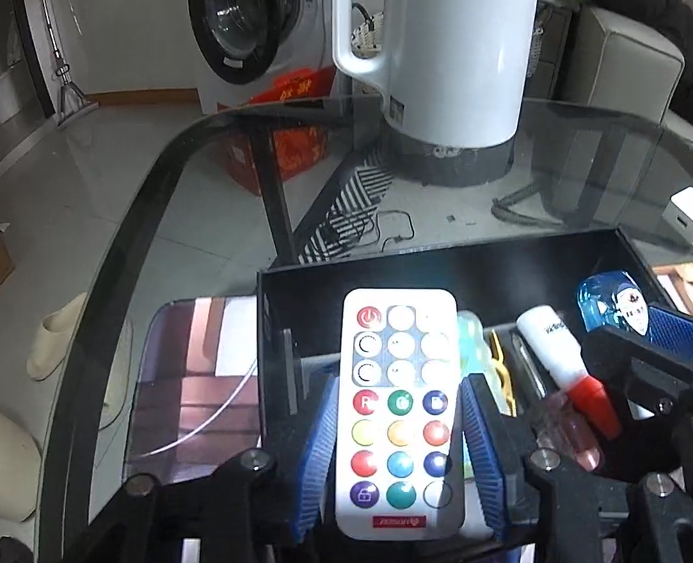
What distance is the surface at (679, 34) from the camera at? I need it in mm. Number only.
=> 528
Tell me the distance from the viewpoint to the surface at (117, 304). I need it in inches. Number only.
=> 10.3
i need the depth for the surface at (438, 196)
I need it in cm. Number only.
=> 29.7
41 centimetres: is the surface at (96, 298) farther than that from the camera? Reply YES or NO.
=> NO.
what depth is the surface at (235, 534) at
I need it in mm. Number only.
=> 57
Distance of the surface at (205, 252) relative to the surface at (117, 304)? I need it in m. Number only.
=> 0.081
